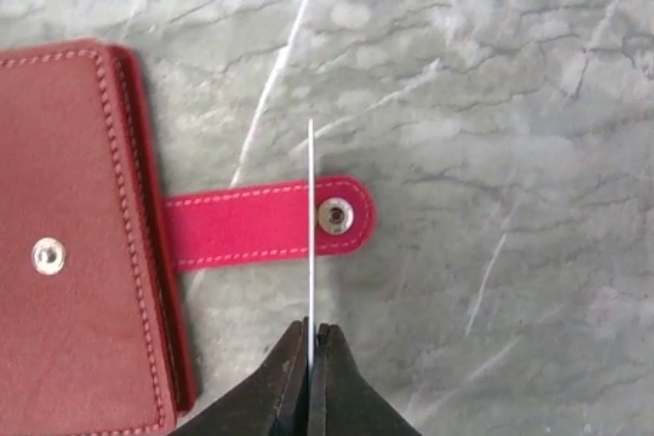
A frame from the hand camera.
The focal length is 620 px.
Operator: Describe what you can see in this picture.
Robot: A reddish-brown wallet with white stitching lies on a grey marbled surface with its pink snap strap extended, while dark gripper fingers hold a thin, pale, upright object seen edge-on above the strap.
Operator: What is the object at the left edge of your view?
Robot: A reddish-brown wallet
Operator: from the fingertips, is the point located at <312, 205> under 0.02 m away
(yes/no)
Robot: no
